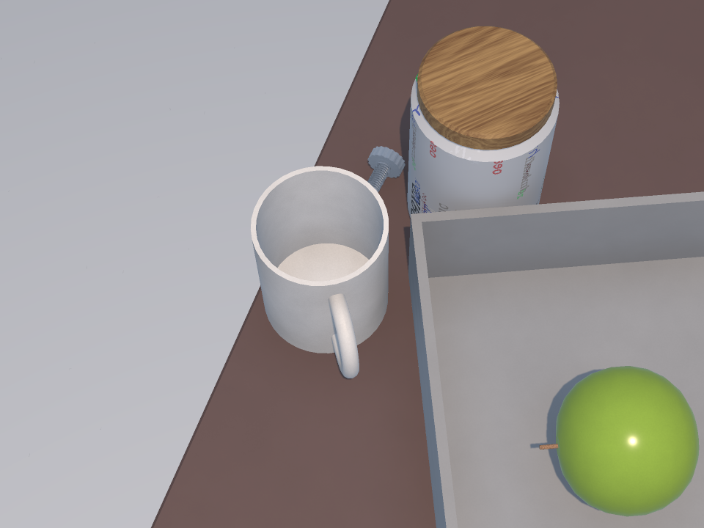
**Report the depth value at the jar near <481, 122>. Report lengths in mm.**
689 millimetres.

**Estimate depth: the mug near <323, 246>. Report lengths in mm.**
809 millimetres.

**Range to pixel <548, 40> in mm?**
888 millimetres.

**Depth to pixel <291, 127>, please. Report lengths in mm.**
1611 millimetres.

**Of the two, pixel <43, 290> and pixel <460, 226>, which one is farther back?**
Pixel <43, 290>.

